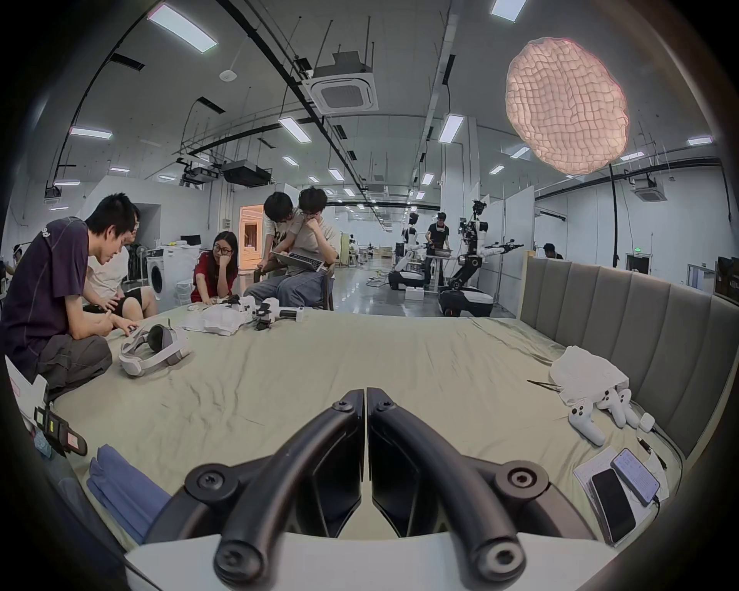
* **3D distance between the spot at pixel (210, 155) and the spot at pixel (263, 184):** 218cm
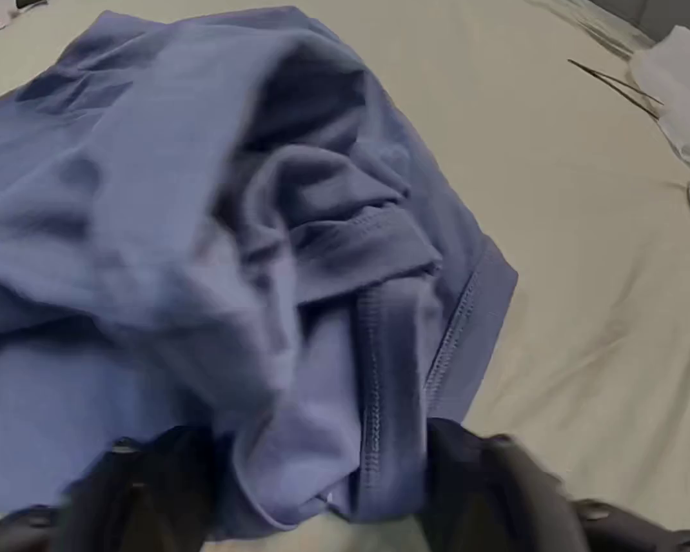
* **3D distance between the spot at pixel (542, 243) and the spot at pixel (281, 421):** 13cm
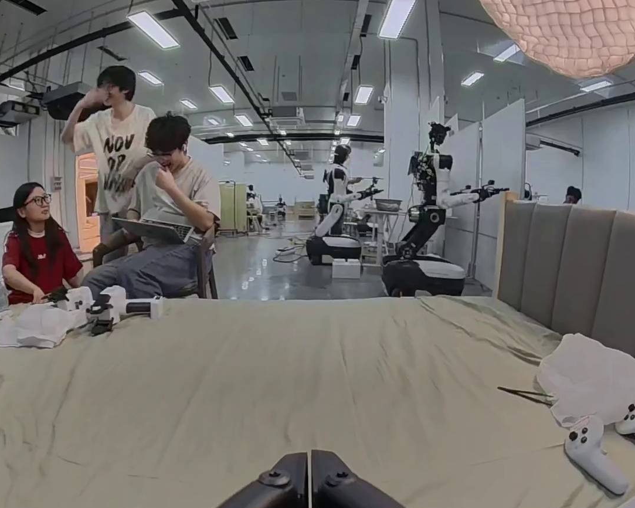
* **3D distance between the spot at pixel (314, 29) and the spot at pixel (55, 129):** 596cm
